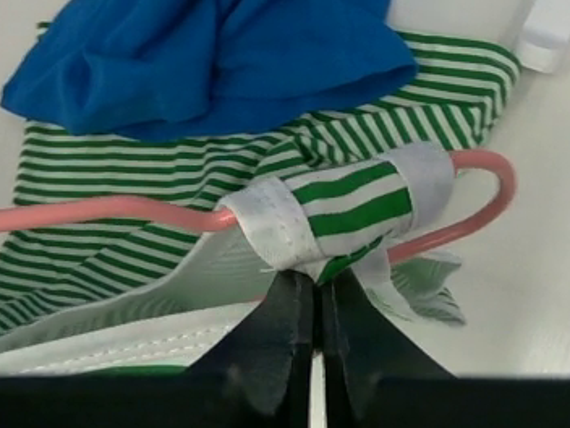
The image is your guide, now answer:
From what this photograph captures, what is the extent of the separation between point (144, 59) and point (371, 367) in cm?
39.5

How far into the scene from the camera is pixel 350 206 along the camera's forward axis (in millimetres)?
128

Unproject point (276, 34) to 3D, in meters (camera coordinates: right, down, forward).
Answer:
(-0.006, -0.117, 0.412)

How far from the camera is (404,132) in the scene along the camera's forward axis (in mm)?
389

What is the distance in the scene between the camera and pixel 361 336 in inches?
3.72

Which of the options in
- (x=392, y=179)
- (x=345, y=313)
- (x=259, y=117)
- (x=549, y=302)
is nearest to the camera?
(x=345, y=313)

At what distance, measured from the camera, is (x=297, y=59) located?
398 mm

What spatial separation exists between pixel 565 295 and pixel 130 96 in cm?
30.8

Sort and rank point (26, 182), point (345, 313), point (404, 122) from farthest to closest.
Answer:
point (26, 182), point (404, 122), point (345, 313)

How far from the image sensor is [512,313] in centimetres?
36.6

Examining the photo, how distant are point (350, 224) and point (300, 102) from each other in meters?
0.288

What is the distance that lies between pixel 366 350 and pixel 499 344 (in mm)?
305

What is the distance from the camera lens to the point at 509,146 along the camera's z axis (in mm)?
382

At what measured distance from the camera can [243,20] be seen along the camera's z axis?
426 mm

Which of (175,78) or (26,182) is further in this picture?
(26,182)

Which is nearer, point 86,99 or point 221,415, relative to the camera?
point 221,415

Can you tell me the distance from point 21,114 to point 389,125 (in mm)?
283

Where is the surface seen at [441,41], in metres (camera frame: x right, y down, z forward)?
(0.100, -0.110, 0.394)

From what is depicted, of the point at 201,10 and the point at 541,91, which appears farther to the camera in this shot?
the point at 201,10

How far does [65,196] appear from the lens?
18.73 inches

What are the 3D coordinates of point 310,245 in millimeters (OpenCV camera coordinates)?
(5, 6, 124)

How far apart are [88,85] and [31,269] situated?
138 mm

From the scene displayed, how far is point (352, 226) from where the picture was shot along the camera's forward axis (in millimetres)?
127
